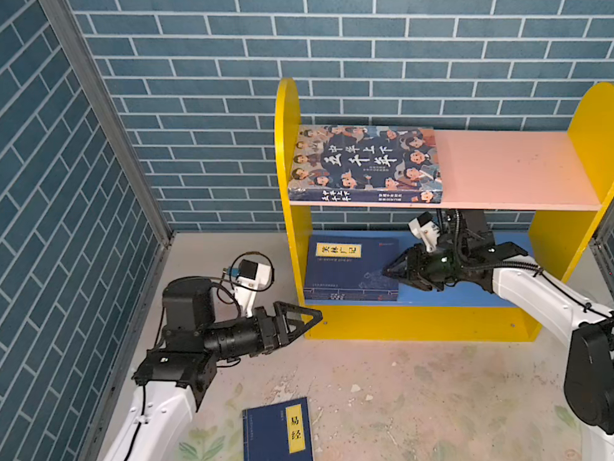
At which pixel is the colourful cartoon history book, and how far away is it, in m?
(331, 163), 0.736 m
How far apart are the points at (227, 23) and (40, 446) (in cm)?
83.5
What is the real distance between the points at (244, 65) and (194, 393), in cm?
67.8
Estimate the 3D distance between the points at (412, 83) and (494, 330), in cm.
56.5
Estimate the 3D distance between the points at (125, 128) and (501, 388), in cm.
101.2
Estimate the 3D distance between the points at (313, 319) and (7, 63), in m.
0.643
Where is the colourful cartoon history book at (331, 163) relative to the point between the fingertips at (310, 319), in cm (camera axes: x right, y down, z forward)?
3.6, -25.1, -1.9
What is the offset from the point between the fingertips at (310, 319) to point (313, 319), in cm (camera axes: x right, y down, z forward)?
1.0, -0.3, -4.4
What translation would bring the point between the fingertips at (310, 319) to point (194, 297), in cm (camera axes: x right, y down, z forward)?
-13.6, -4.3, -14.8
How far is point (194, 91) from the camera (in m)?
0.976
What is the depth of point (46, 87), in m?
0.830
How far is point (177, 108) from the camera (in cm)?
100.9
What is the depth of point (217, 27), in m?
0.881
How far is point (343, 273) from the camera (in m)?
0.932
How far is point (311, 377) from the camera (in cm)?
96.7
